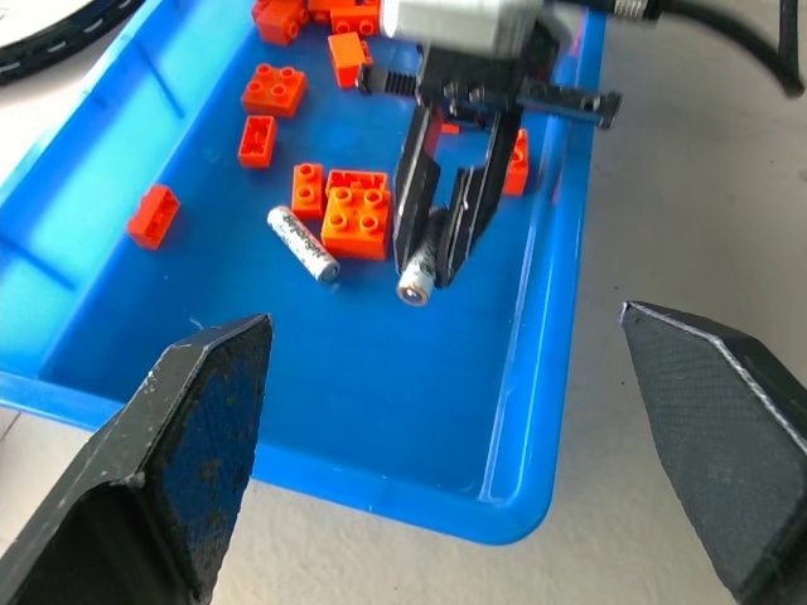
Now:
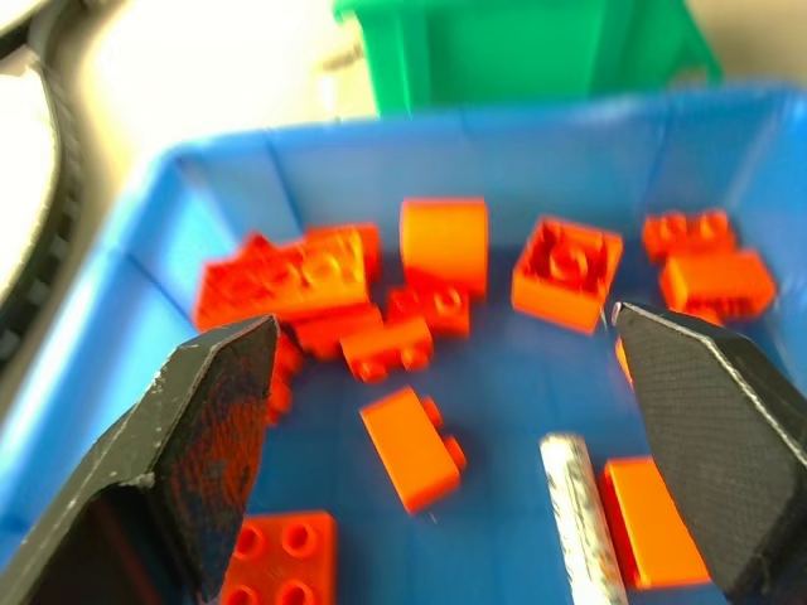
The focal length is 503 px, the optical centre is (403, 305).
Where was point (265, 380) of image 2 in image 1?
on the gripper
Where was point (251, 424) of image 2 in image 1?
on the gripper
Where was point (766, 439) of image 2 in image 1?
on the gripper
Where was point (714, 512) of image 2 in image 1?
on the gripper
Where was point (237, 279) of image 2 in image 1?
out of view
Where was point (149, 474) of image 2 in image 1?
on the gripper
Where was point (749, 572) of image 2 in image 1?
on the gripper
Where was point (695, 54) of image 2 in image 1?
out of view
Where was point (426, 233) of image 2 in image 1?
out of view
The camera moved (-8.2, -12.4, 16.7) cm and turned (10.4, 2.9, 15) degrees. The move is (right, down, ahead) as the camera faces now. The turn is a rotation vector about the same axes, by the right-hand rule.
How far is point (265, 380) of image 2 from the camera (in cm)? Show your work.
In image 1: it moves with the camera, so can't triangulate
Depth ≈ 9.0 cm
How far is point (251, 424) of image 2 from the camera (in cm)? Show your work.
In image 1: it moves with the camera, so can't triangulate
Depth ≈ 8.2 cm
